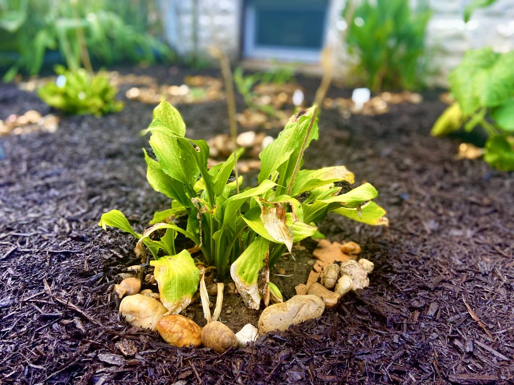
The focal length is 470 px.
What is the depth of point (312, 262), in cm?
63.1
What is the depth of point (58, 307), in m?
0.520
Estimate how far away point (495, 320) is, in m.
0.537
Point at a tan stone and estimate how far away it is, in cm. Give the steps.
Pixel: (290, 313)
Endpoints: (257, 325), (323, 302)
Size in the image = sqrt((323 - 257)^2 + (325 - 302)^2) = 70 px
Physical size: about 7.7 cm
Depth = focal length * physical size / size in the image = 470 * 7.7 / 70 = 51.7 cm
